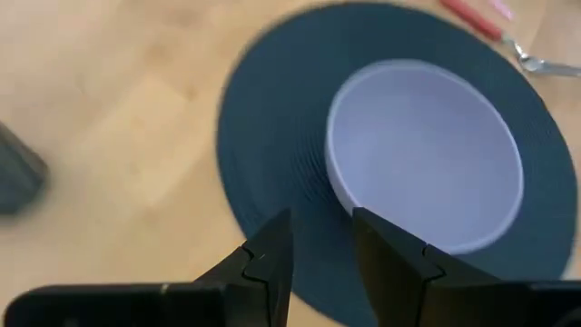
From the hand camera's perspective, the handle seen at (478,22) is offset from the gripper centerline by 0.103 meters up.
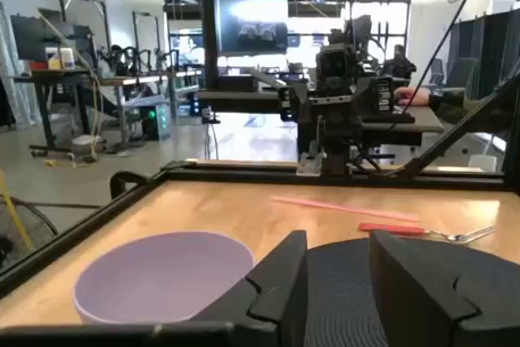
From the hand camera's perspective, the lavender bowl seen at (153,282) is offset from the gripper centerline by 0.165 meters down.
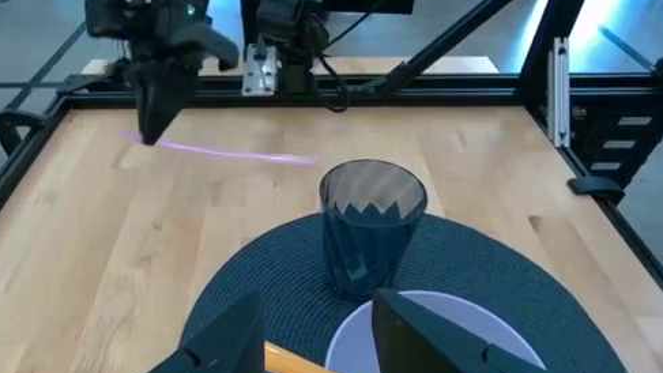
From the hand camera's perspective, the handle seen at (287,365) is offset from the gripper centerline by 0.103 meters down.
